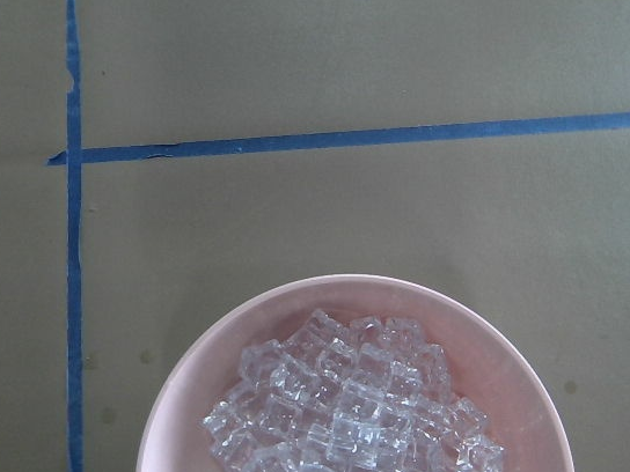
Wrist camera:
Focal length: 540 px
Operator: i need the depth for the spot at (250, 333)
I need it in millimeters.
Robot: About 301 millimeters.
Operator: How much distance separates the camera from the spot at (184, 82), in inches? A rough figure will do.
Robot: About 14 inches.
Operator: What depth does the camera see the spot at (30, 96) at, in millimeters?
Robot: About 369 millimeters.
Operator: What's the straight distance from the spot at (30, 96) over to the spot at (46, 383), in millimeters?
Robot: About 197 millimeters.
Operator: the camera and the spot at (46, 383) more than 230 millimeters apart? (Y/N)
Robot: Y.
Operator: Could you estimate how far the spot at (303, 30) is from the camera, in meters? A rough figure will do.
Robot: About 0.37 meters.
